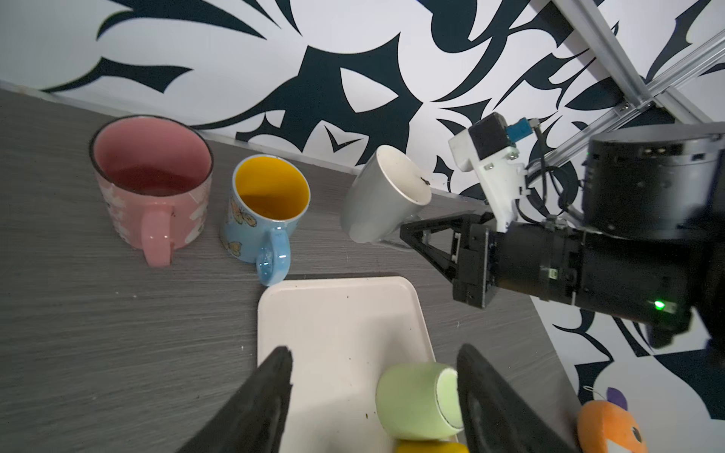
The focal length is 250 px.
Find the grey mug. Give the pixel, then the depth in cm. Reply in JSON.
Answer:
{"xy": [386, 194], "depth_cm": 25.2}

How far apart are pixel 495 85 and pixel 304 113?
1.238 feet

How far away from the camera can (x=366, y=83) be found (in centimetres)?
43.1

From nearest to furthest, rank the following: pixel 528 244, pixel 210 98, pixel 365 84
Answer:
pixel 528 244 → pixel 210 98 → pixel 365 84

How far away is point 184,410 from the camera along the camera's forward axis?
0.243 meters

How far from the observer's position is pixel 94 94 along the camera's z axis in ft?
1.101

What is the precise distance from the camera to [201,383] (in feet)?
0.848

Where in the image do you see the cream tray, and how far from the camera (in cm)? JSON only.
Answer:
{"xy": [337, 313], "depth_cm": 37.2}

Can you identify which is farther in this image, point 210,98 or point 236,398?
point 210,98

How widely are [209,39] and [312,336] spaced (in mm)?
383

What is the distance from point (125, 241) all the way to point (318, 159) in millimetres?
334

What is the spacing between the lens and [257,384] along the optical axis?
7.3 centimetres

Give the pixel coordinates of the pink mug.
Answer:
(153,184)

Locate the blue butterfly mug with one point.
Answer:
(266, 207)

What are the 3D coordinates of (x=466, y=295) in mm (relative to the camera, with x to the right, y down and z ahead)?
(79, 59, 206)

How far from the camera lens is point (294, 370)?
1.007 ft

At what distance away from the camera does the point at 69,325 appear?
0.229 metres

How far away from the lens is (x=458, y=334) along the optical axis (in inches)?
19.27

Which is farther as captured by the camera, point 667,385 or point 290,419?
point 667,385

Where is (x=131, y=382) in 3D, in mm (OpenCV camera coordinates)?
(-219, 142, 233)
